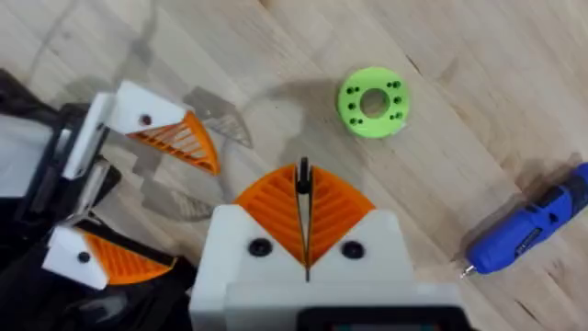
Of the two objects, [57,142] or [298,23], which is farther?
[298,23]

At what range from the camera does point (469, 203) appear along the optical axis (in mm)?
470

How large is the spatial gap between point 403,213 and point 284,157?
0.185 metres

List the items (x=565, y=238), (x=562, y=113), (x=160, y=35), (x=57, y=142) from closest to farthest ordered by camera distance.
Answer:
(x=57, y=142) → (x=160, y=35) → (x=562, y=113) → (x=565, y=238)

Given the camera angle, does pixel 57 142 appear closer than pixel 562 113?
Yes

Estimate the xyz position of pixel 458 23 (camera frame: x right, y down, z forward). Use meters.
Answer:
(0.203, -0.172, 0.423)

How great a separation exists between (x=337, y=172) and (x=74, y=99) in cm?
35.3

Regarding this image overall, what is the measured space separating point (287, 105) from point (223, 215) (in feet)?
0.976

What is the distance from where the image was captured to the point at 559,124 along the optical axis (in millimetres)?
452

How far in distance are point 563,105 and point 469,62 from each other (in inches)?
5.70

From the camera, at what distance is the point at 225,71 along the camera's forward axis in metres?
0.426

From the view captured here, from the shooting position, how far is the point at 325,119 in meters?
0.442

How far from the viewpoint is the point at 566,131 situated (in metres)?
0.454

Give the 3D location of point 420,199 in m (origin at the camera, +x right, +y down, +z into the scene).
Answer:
(0.170, 0.054, 0.467)

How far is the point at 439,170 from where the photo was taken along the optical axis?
0.460 metres

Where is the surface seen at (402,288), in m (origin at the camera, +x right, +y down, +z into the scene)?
(0.035, 0.043, 0.112)

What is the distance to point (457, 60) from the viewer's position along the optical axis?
0.431 metres

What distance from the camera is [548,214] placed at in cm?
44.3

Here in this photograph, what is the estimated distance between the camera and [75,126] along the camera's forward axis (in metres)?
0.246

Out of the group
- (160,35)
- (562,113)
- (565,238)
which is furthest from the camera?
(565,238)

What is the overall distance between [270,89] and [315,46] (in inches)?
3.08

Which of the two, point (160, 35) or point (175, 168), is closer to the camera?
point (160, 35)

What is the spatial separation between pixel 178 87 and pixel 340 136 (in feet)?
0.715
